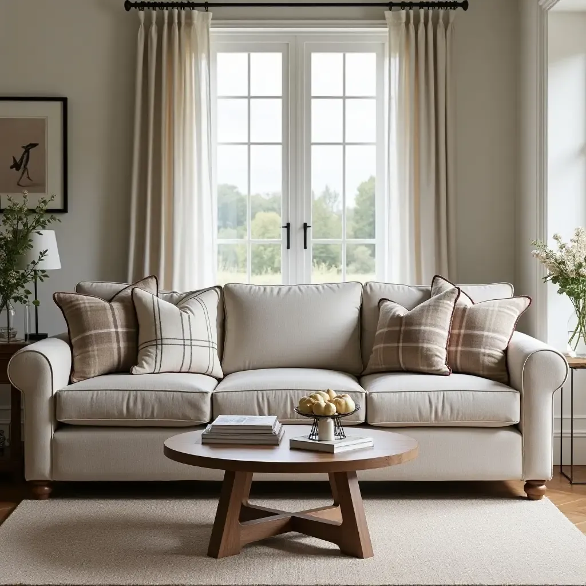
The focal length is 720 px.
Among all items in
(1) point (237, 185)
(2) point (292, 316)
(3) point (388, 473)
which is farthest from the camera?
(1) point (237, 185)

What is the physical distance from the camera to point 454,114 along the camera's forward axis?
4.35 metres

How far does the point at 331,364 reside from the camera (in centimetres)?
376

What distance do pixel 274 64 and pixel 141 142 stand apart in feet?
3.15

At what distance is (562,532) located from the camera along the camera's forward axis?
2.81 m

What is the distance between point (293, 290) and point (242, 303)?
0.96 feet

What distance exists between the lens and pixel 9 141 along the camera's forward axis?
439cm

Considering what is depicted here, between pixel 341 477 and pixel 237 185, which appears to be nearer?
pixel 341 477

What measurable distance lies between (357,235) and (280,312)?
38.2 inches

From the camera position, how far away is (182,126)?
4.32 metres

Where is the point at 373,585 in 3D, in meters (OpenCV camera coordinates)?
(0.26, 0.95, 2.32)

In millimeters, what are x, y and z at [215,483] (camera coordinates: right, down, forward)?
(-376, 925, 3480)

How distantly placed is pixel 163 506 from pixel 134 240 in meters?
1.77

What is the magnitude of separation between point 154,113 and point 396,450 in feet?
8.89

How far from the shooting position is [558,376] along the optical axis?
315cm

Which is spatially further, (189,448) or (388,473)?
(388,473)

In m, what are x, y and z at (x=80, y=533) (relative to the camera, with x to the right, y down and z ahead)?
(-0.83, 0.94, 2.80)

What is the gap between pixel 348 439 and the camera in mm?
2553

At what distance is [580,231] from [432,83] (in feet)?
4.33

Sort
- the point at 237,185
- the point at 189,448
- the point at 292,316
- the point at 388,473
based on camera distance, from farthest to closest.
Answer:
the point at 237,185
the point at 292,316
the point at 388,473
the point at 189,448

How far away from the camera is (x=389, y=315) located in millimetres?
3648

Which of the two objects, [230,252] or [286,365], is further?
[230,252]

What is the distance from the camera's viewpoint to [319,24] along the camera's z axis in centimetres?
438
